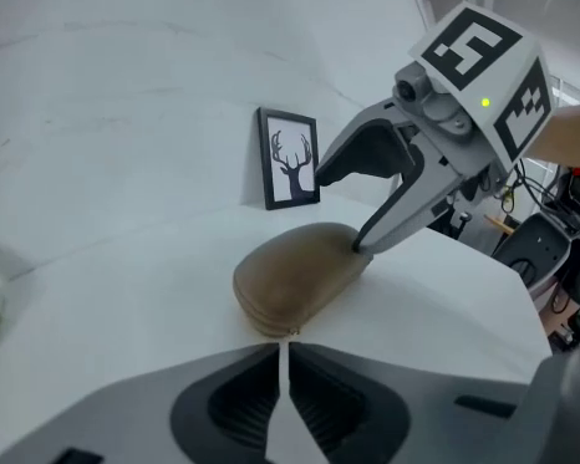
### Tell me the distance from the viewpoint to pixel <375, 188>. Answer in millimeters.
approximately 1070 mm

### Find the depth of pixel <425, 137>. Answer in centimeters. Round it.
approximately 11 cm

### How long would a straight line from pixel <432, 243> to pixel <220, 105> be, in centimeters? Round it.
approximately 50 cm

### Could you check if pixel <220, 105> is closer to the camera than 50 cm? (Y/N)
Y

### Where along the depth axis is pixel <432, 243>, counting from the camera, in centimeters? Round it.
approximately 35 cm

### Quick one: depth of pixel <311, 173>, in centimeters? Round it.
approximately 45 cm

